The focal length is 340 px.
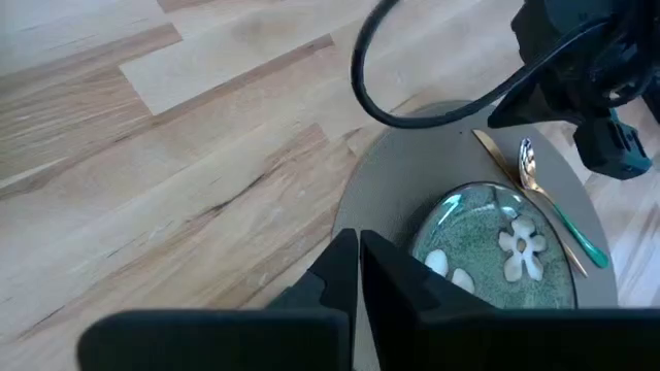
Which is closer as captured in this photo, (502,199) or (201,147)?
(201,147)

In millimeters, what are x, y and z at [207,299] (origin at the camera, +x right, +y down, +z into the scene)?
(-88, 78, 234)

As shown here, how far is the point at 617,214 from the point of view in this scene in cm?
44.4

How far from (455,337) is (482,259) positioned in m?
0.310

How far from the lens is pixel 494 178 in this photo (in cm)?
36.4

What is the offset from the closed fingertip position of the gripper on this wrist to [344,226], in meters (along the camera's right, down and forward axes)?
(0.001, 0.013, 0.175)

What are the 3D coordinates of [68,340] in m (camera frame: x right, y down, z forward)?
(-0.160, 0.092, 0.201)

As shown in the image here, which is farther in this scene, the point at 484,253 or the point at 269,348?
the point at 484,253

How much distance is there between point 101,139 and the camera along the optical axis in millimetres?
227

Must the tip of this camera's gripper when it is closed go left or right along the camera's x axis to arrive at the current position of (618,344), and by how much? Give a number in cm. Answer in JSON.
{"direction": "right", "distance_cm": 2.1}

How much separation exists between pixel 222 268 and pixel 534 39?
272 mm

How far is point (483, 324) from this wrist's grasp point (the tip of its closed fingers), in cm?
7.0

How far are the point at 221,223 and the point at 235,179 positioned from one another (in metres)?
0.035

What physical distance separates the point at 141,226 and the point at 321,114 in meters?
0.166

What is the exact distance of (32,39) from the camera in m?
0.223

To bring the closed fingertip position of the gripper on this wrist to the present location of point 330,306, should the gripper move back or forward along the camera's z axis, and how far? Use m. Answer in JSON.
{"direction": "back", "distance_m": 0.051}

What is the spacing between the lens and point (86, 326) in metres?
0.205

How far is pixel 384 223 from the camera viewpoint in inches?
11.81

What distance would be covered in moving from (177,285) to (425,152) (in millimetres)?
248

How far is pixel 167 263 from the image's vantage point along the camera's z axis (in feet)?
0.751

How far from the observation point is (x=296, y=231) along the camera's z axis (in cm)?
26.8

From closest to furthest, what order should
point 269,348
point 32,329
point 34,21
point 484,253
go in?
1. point 269,348
2. point 32,329
3. point 34,21
4. point 484,253

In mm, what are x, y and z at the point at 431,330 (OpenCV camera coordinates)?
(16, 23, 53)

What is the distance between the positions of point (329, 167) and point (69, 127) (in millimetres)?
188

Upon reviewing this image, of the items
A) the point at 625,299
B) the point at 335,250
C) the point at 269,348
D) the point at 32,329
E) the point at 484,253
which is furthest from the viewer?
the point at 625,299

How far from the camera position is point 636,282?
43.1cm

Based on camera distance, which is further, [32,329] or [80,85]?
[80,85]
